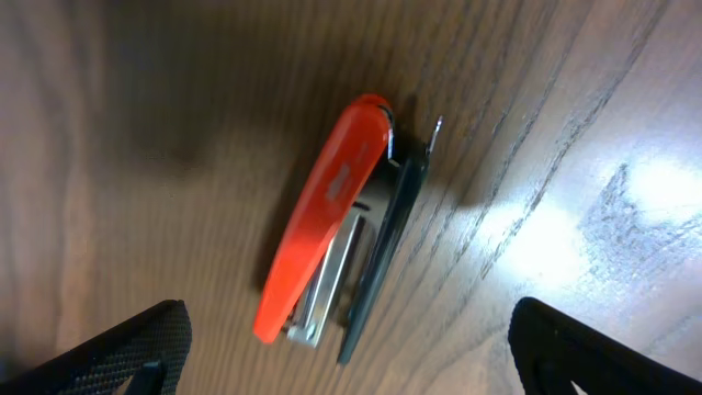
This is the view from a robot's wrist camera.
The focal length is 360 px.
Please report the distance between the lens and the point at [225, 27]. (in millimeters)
~117 mm

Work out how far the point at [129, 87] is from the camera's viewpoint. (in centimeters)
~13.1 cm

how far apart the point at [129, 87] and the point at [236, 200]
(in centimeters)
~5.7 cm

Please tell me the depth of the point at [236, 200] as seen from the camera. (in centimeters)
~14.1 cm

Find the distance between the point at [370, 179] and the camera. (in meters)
~0.112 m

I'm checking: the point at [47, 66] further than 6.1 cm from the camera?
yes

